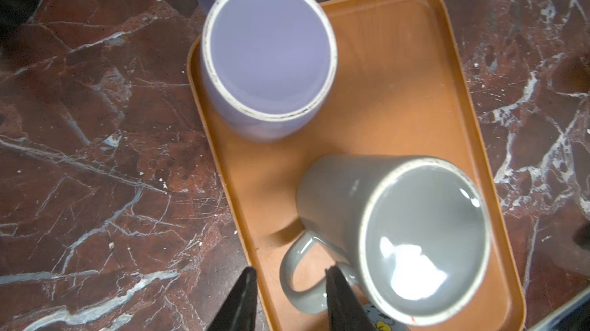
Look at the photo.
- For a robot that picked up the mug at <269, 51>, which way would it carry it to reach the orange plastic tray at <397, 108>, left or right in the frame?
- Right
- Thinking about the orange plastic tray at <397, 108>, would the mug at <269, 51> need to go farther away from the camera or closer to the camera to end up in the same spot?
- Farther
